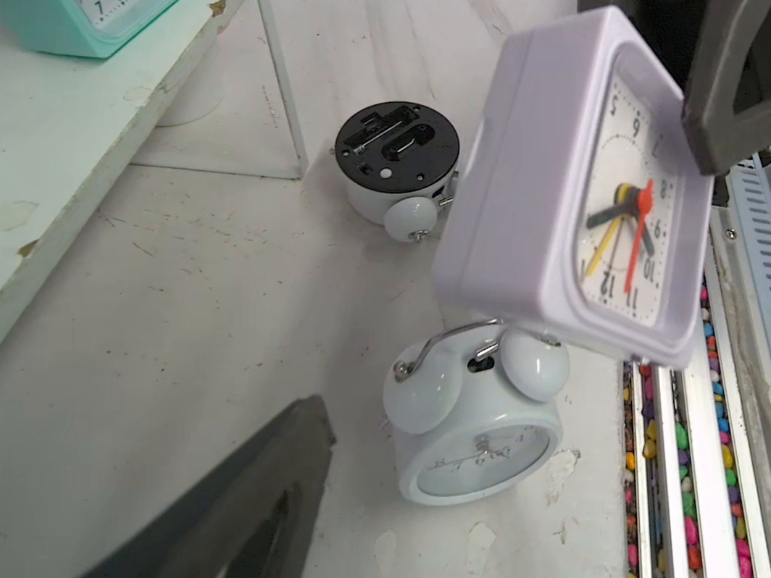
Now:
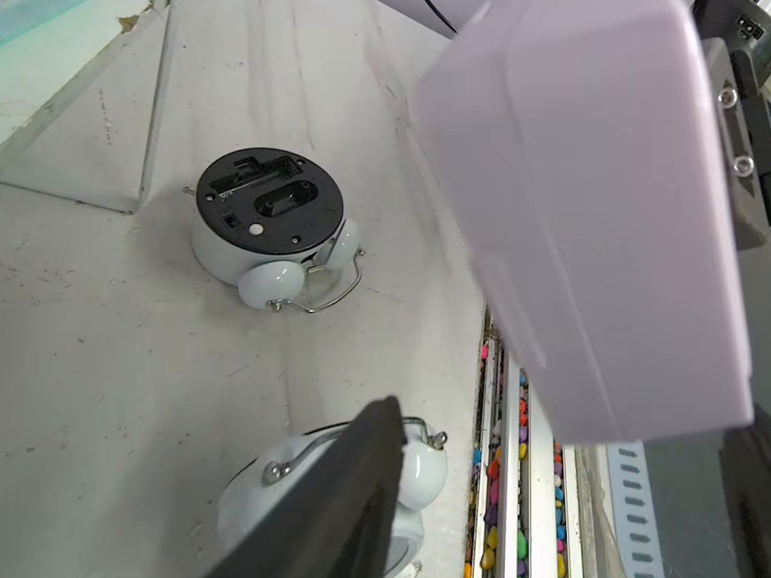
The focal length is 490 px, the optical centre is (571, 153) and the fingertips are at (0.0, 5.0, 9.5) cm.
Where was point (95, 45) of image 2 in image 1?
[191, 31]
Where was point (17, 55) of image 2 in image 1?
[135, 51]
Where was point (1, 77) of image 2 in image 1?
[125, 72]
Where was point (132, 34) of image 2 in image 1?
[226, 16]
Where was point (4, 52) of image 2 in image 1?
[126, 51]
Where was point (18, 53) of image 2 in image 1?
[136, 50]
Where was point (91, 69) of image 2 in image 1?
[194, 52]
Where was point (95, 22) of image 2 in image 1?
[190, 12]
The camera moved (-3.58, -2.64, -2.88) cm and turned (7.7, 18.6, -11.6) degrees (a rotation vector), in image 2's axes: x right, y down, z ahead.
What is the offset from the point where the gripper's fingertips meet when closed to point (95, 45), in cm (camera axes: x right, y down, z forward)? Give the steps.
Match in image 1: (191, 31)
Lens distortion: small
Without the rotation = (191, 31) rotated by (-7.7, -18.6, 11.6) degrees = (-90, -53)
Shift in x = -90 − 95 = -185 px
Pixels from centre = -90 − 571 = -661 px
Depth = (focal length × move right − pixels from centre × move ahead) ÷ shift = (490 × (-3.58) − (-661) × (-2.88)) ÷ (-185) = (-1754.2 − 1903.68) ÷ (-185) = -3657.88 ÷ (-185) = 19.8 cm
Right of the camera ≈ -19.3 cm
Down from the camera ≈ -4.0 cm
Offset = (right, down, depth) − fingertips = (-19.3, -4.0, 19.8) − (0.0, 5.0, 9.5) = (-19.3, -9.0, 10.3) cm
Between the fingers? no
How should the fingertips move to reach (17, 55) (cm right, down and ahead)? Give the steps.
Match in image 1: (135, 51)
Lens distortion: small
Without the rotation = (135, 51) rotated by (-7.7, -18.6, 11.6) degrees = (-207, -55)
Shift in x = -207 − 17 = -224 px
Pixels from centre = -207 − 571 = -778 px
Depth = (focal length × move right − pixels from centre × move ahead) ÷ shift = (490 × (-3.58) − (-778) × (-2.88)) ÷ (-224) = (-1754.2 − 2240.64) ÷ (-224) = -3994.84 ÷ (-224) = 17.8 cm
Right of the camera ≈ -20.2 cm
Down from the camera ≈ -3.3 cm
Offset = (right, down, depth) − fingertips = (-20.2, -3.3, 17.8) − (0.0, 5.0, 9.5) = (-20.2, -8.3, 8.3) cm
Between the fingers? no
